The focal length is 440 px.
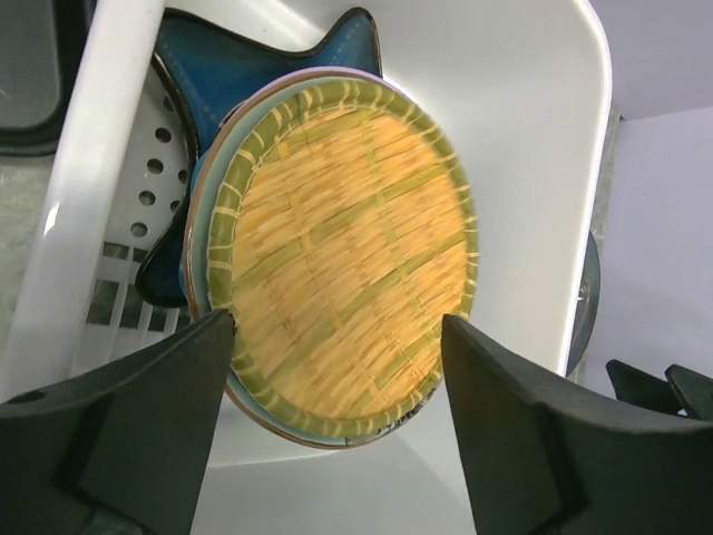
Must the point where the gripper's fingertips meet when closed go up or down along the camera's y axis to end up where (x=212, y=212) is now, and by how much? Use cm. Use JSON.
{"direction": "up", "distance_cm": 4.0}

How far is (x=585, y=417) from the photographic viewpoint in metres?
0.065

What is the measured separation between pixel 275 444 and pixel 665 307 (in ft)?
2.187

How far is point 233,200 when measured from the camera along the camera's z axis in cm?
17.2

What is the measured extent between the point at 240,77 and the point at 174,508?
0.211 metres

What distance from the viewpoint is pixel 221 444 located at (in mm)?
286

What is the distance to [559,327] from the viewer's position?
270 mm

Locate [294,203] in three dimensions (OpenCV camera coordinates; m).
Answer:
(-0.028, -0.031, 0.201)

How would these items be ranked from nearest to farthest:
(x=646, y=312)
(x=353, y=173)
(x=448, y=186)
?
(x=353, y=173) < (x=448, y=186) < (x=646, y=312)

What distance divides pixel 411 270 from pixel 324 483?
0.532ft

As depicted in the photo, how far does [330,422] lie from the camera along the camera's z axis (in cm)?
21.1

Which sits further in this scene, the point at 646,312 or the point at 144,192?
the point at 646,312

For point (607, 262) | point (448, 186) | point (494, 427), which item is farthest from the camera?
point (607, 262)

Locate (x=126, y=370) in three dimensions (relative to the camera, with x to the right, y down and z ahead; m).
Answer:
(-0.048, 0.021, 0.091)

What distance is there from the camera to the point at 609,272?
2.447 ft

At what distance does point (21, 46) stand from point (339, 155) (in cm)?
16.0

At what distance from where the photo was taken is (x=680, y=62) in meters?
0.596

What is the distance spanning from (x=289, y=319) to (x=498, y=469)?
12.6cm

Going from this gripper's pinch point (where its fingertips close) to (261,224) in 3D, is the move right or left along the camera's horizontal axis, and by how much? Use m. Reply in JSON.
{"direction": "left", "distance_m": 0.034}

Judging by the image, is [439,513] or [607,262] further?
[607,262]

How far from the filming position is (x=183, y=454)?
0.107 metres

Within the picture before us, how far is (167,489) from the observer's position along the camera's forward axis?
0.098m

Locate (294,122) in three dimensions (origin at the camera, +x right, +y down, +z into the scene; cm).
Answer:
(-2.7, -6.6, 19.4)

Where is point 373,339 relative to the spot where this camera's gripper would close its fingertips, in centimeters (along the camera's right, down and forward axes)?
(1.6, 1.9, 8.6)

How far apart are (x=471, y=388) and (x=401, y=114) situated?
0.175 meters

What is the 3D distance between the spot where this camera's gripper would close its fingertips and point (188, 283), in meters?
0.064

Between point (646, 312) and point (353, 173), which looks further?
point (646, 312)
